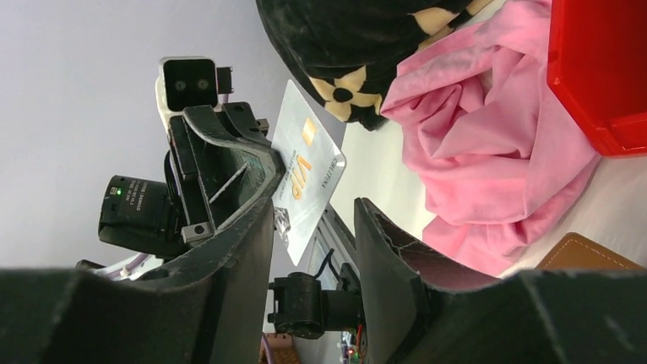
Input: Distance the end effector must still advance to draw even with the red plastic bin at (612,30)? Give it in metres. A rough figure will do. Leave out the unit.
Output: 0.13
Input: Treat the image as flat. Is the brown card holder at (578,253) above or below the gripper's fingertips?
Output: below
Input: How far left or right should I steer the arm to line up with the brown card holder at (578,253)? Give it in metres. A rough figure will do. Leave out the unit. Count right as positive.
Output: 0.16
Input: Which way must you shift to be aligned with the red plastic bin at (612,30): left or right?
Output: right
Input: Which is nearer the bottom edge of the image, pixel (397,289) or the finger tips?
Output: pixel (397,289)
